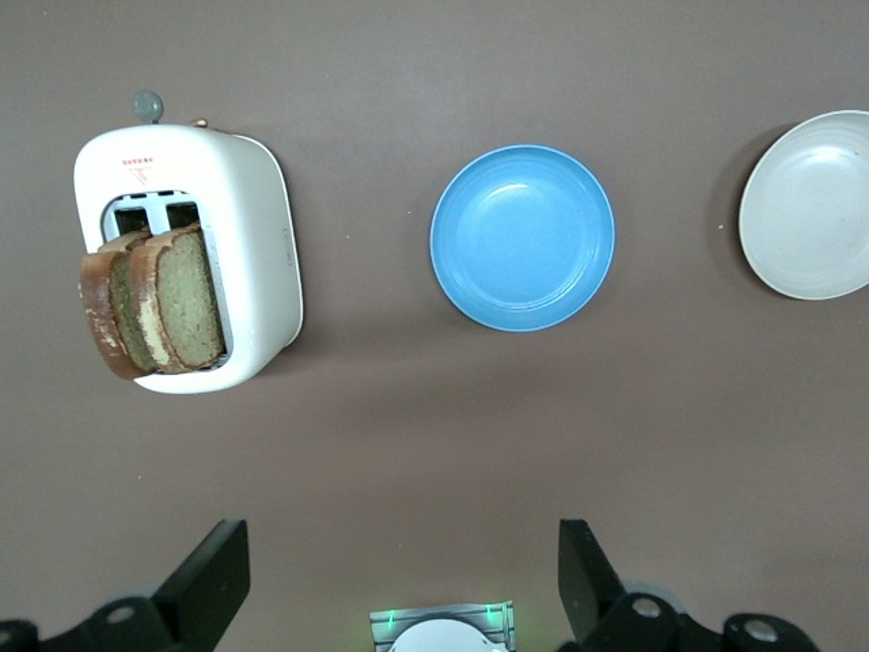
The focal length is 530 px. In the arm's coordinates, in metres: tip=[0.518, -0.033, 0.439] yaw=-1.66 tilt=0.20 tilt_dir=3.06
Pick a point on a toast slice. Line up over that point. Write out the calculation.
Toast slice: at (170, 272)
Spot straight below the gripper: (428, 274)
Error right in the picture: about -0.187 m
Error up in the picture: about 0.043 m
Picture right, in the arm's axes = (cos(yaw), sin(yaw)) = (cos(-1.66), sin(-1.66)) = (-0.089, -0.996)
Picture up, in the arm's axes = (-sin(yaw), cos(yaw)) = (0.996, -0.089)
Move = error right * picture right + error up * picture up = -0.187 * (-0.089, -0.996) + 0.043 * (0.996, -0.089) = (0.059, 0.182) m
Target = tip + move = (0.518, -0.033) + (0.059, 0.182) = (0.577, 0.149) m
Length of the move = sqrt(0.059^2 + 0.182^2) = 0.191 m
Lined up before moving (within 0.02 m)? 0.191 >= 0.02, so no
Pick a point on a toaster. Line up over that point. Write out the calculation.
Toaster: at (164, 177)
Spot straight below the gripper: (428, 274)
Error right in the picture: about -0.201 m
Error up in the picture: about 0.111 m
Picture right, in the arm's axes = (cos(yaw), sin(yaw)) = (cos(-1.66), sin(-1.66)) = (-0.089, -0.996)
Picture up, in the arm's axes = (-sin(yaw), cos(yaw)) = (0.996, -0.089)
Move = error right * picture right + error up * picture up = -0.201 * (-0.089, -0.996) + 0.111 * (0.996, -0.089) = (0.128, 0.190) m
Target = tip + move = (0.518, -0.033) + (0.128, 0.190) = (0.646, 0.157) m
Length of the move = sqrt(0.128^2 + 0.190^2) = 0.229 m
Lined up before moving (within 0.02 m)? 0.229 >= 0.02, so no
